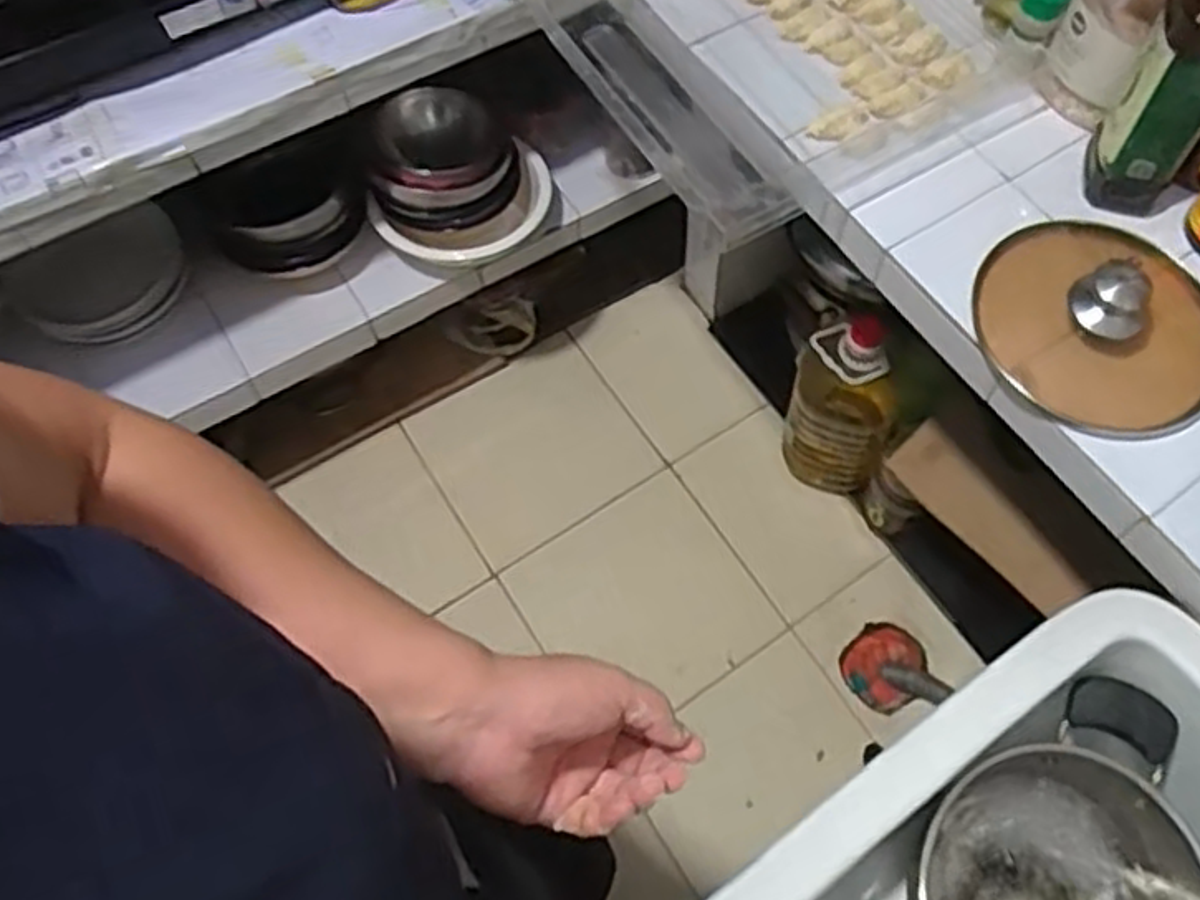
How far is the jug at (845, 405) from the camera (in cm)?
137.1
